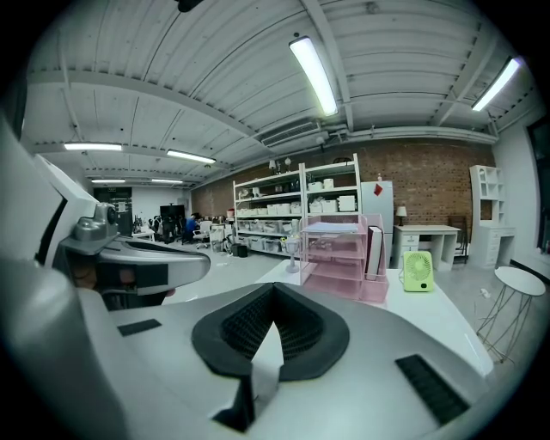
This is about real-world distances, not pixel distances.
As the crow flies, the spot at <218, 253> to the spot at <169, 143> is 3.17 m.
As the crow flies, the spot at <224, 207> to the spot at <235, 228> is 1.48 m.
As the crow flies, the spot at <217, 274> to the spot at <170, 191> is 5.24 m.
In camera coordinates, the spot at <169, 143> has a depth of 2.33 m.
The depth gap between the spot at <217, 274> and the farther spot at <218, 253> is 1.17 m.
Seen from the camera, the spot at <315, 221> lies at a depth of 0.64 m.
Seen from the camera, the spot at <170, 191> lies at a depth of 5.05 m.
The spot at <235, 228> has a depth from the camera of 3.75 m.
